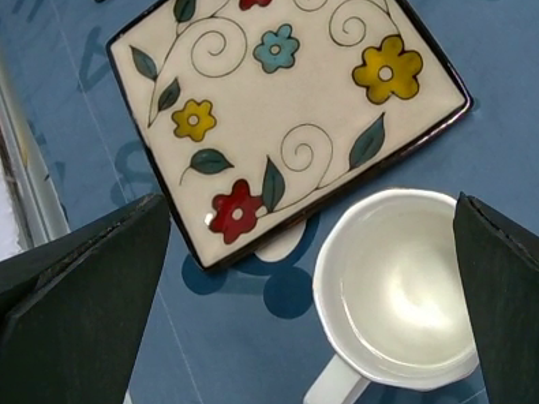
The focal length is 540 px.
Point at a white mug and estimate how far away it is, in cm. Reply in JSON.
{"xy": [385, 284], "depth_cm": 25.6}
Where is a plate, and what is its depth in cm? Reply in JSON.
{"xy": [285, 75], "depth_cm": 38.5}
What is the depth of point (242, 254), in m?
0.35
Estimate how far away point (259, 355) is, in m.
0.34
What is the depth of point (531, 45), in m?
0.35
